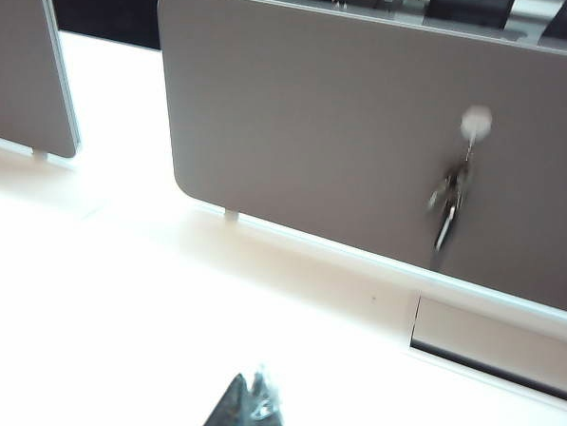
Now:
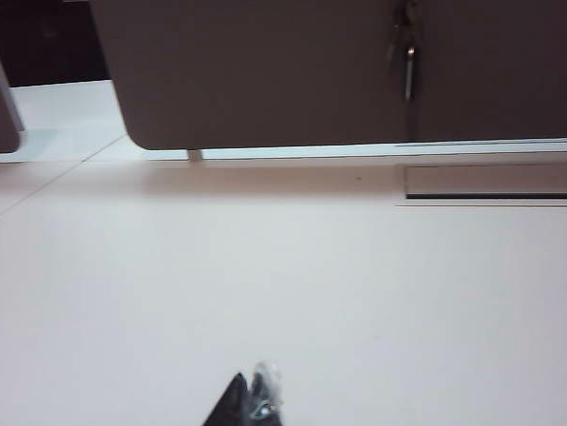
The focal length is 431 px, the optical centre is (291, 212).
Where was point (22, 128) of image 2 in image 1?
[78, 140]
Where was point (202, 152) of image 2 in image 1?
[239, 215]
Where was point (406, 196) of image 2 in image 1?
[412, 341]
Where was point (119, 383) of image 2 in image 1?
out of view
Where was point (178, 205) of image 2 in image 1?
[205, 284]
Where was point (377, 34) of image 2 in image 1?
[425, 182]
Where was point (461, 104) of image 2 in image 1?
[486, 260]
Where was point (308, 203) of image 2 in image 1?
[320, 321]
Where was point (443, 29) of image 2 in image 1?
[488, 198]
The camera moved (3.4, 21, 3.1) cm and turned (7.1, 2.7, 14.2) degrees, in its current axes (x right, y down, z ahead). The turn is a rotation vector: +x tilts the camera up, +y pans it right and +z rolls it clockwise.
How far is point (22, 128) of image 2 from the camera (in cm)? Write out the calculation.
In image 1: (78, 140)
Lens distortion: small
Corrected for the turn = (78, 140) rotated by (-7.1, -2.7, -14.2) degrees = (49, 250)
Disparity in y = 250 - 128 = 122 px
Pixels from centre = 250 - 212 = 38 px
Depth = (focal length * move down - pixels from centre * move ahead) / disparity = (431 * 21 - 38 * 3.1) / 122 = (9051 - 117.8) / 122 = 8933.2 / 122 = 73.2 cm
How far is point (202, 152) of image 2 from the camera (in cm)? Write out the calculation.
In image 1: (239, 215)
Lens distortion: small
Corrected for the turn = (239, 215) rotated by (-7.1, -2.7, -14.2) degrees = (227, 284)
Disparity in y = 284 - 152 = 132 px
Pixels from centre = 284 - 212 = 72 px
Depth = (focal length * move down - pixels from centre * move ahead) / disparity = (431 * 21 - 72 * 3.1) / 132 = (9051 - 223.2) / 132 = 8827.8 / 132 = 66.9 cm
